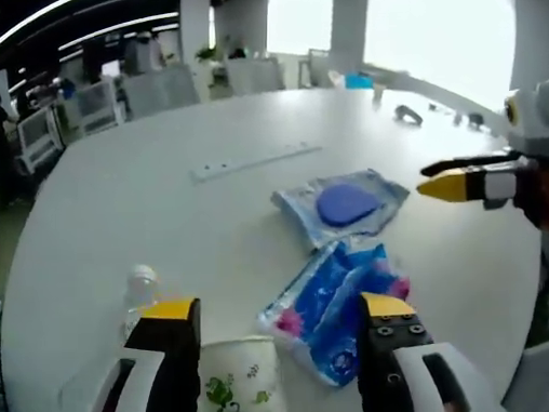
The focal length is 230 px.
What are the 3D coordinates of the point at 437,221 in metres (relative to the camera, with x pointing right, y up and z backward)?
(0.283, -0.028, -0.327)

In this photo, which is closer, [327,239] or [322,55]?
[327,239]

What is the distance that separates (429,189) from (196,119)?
702 millimetres

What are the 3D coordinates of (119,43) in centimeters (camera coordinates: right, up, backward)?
(-198.7, 207.0, -187.0)

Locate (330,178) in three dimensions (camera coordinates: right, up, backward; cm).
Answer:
(9.6, 4.6, -38.8)

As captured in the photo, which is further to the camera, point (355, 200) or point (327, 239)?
point (355, 200)

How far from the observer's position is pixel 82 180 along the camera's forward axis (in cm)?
41.7

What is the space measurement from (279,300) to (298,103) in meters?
0.808

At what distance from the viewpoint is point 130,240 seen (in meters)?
0.286

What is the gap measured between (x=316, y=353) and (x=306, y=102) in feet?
2.918

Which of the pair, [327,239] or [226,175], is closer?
[327,239]

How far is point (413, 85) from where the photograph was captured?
5.938 feet

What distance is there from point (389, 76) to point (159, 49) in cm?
256.9

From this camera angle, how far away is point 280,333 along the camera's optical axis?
0.583 feet

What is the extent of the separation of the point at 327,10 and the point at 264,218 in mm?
3450

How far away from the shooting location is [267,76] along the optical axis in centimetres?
144.0

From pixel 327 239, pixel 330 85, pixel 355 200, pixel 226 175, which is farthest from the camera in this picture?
pixel 330 85

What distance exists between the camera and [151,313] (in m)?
0.087

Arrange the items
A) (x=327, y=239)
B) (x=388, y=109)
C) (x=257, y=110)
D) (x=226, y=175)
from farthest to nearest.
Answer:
1. (x=388, y=109)
2. (x=257, y=110)
3. (x=226, y=175)
4. (x=327, y=239)

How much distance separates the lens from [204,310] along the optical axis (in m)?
0.218

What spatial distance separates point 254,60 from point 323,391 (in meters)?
1.702

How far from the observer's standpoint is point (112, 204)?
1.141 feet

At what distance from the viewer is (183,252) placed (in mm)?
278
